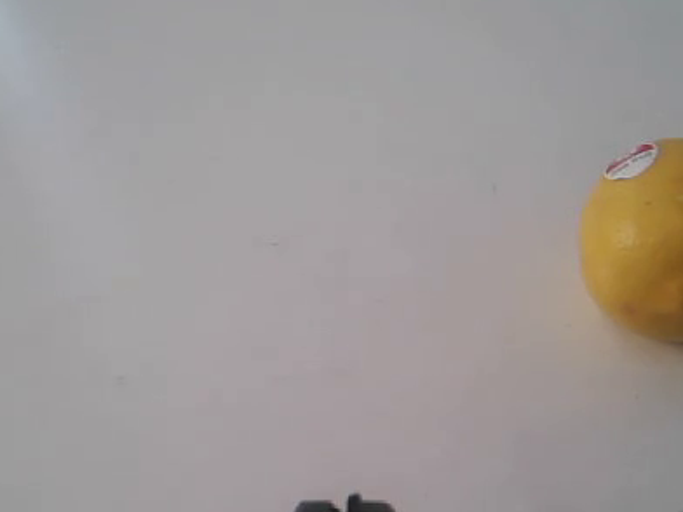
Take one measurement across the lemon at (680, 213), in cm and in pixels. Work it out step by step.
True size: about 6.0 cm
Edge pixels: (680, 138), (680, 343)
Size in pixels = 343 - 138 = 205 px
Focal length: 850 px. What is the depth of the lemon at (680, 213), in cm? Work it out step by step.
Distance = focal length * true size / size in pixels = 850 * 6.0 / 205 = 24.9 cm
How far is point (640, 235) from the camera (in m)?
0.240
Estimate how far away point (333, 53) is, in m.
0.402
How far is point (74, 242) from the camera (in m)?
0.331
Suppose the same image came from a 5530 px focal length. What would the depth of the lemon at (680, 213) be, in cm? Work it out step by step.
Distance = focal length * true size / size in pixels = 5530 * 6.0 / 205 = 161.9 cm
